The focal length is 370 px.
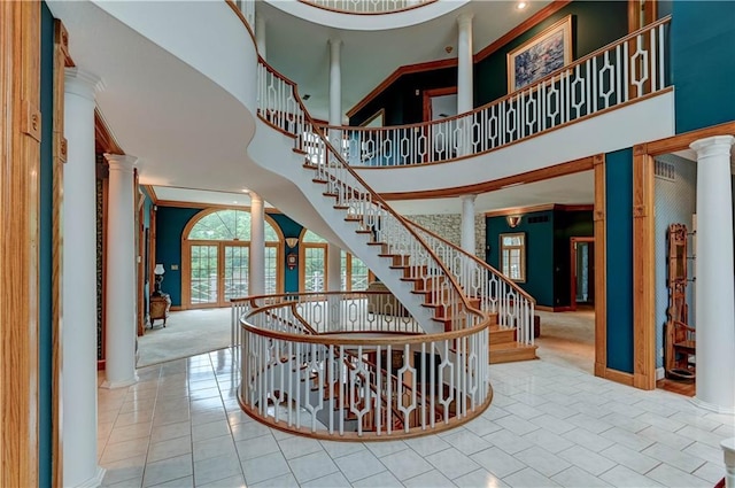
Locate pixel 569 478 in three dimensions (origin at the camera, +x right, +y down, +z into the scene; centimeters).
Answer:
(133, 154, 241)

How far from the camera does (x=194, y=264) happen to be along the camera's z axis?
10.4 m

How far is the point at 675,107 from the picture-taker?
3758 millimetres

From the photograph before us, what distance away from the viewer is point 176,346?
615 cm

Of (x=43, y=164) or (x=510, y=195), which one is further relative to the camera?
(x=510, y=195)

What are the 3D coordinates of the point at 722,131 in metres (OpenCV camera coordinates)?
(3.31, -1.05, 3.42)

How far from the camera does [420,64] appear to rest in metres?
8.43

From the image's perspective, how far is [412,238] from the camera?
17.3 feet

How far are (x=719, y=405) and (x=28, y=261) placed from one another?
522 cm

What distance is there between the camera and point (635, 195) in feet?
13.3

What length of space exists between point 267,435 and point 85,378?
1395 millimetres

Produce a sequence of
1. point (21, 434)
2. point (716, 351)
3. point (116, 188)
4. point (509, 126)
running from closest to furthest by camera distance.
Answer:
point (21, 434) < point (716, 351) < point (116, 188) < point (509, 126)

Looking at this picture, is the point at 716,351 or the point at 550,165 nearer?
the point at 716,351

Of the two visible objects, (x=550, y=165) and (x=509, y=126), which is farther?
(x=509, y=126)

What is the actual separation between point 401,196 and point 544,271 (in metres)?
5.30

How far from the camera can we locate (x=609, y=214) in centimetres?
434

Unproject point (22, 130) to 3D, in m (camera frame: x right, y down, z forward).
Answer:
(-1.21, -0.40, 1.28)

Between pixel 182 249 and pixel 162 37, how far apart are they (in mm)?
9152

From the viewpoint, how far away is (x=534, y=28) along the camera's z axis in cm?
683

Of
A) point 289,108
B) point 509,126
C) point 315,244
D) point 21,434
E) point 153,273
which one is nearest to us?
point 21,434

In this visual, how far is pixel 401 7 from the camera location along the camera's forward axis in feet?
26.5

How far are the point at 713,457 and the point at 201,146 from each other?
5.31 metres

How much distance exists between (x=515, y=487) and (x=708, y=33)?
4480mm
